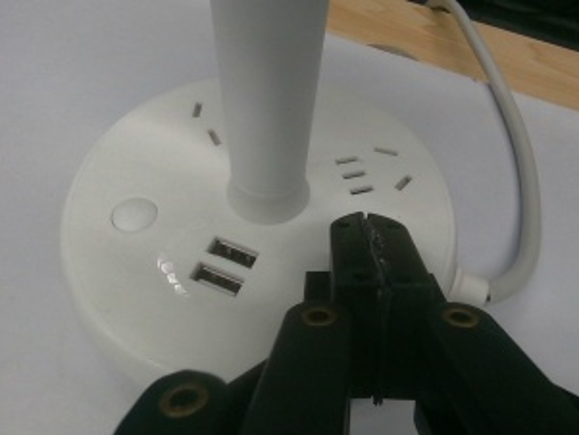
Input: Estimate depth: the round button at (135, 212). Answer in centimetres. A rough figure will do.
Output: Around 12 cm.
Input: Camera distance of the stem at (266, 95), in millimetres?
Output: It's 85 mm away.
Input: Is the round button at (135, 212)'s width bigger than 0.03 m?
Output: no
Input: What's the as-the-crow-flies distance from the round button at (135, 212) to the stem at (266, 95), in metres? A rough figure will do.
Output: I get 0.06 m.
